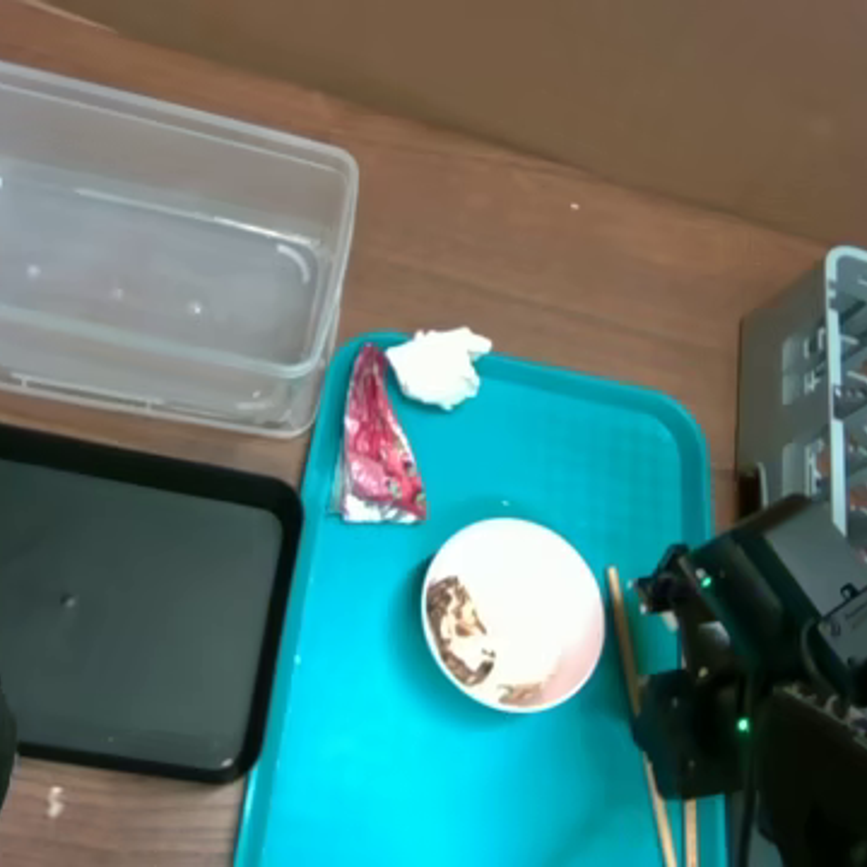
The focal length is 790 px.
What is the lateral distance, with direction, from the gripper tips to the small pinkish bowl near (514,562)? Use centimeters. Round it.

8 to the right

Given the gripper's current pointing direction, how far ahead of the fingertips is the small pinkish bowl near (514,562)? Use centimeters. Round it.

36

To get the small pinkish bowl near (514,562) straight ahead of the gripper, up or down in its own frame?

down

